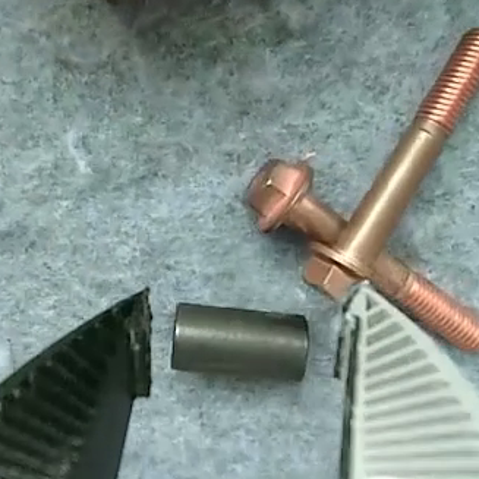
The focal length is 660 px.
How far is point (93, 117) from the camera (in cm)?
17.3
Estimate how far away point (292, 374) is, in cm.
16.9
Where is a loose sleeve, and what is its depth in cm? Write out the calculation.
Position in the image: (240, 342)
Opposite edges: (172, 336), (308, 350)
Apparent size = sqrt((308 - 172)^2 + (350 - 336)^2) = 137 px
True size: about 3.4 cm
Depth = focal length * true size / apparent size = 660 * 3.4 / 137 = 16.4 cm
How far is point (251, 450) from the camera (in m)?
0.19
